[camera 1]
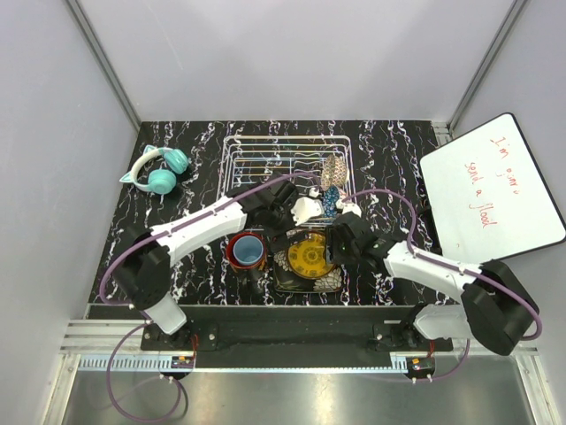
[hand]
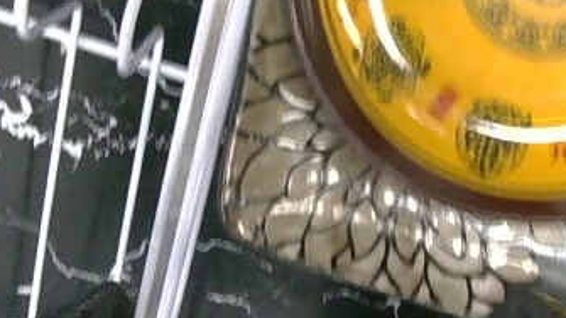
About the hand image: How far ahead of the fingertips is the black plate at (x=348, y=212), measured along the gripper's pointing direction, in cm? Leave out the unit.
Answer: 6.2
